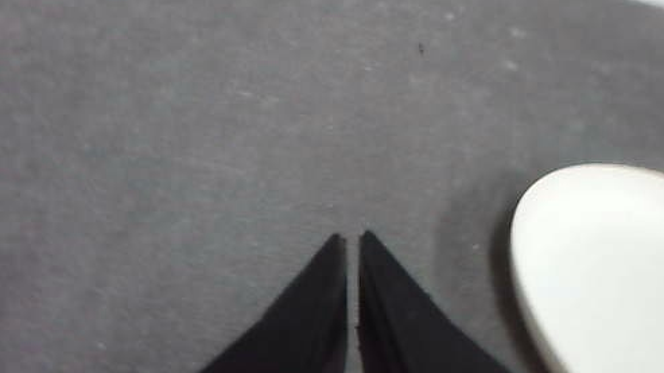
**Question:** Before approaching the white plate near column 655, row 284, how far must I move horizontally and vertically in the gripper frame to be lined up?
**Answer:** 0.154 m to the right / 0.127 m down.

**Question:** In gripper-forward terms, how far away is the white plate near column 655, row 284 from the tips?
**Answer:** 0.159 m.

